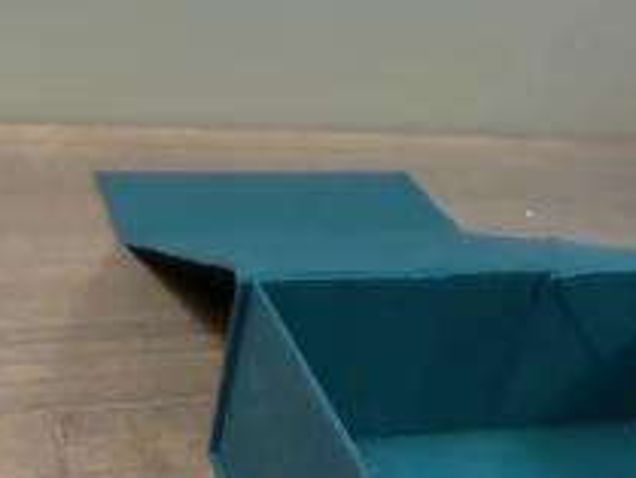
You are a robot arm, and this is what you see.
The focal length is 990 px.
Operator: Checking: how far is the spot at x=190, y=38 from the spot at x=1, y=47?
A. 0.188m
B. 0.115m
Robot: B.
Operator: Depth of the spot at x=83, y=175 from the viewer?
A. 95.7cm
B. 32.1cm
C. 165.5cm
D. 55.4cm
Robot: D.
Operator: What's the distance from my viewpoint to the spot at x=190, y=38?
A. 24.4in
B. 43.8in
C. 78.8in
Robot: A.
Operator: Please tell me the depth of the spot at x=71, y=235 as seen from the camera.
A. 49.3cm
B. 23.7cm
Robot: A.
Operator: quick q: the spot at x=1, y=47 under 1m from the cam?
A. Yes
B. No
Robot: A.
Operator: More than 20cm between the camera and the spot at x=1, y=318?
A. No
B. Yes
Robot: B.
